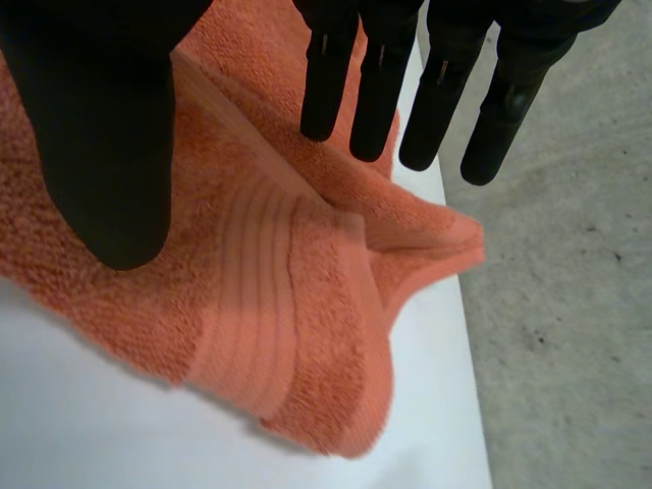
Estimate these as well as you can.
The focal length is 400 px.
Q1. Report the depth value at point <496, 208>. Give it in inches.
A1. 19.8

Q2. How far away does point <571, 340> sit from the point where this was shot, in inches?
A2. 16.6

Q3. What is the distance between the camera and point <138, 417>, in inches?
A3. 4.7

